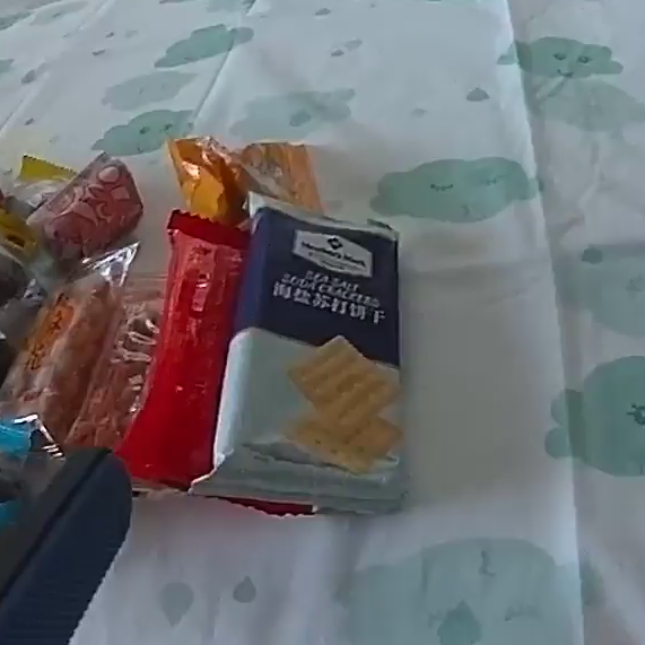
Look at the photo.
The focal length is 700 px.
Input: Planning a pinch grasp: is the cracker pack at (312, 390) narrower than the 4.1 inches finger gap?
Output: Yep.
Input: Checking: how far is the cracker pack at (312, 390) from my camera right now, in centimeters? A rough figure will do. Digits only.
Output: 21
